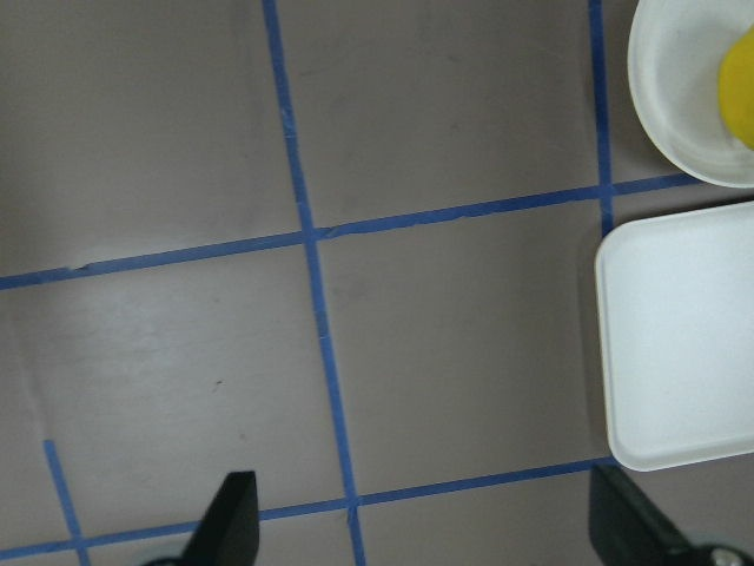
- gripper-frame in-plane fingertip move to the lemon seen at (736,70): 23.9 cm right / 18.2 cm up
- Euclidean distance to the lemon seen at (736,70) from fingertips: 38.7 cm
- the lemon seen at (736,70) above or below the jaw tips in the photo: above
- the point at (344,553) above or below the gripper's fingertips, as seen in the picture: below
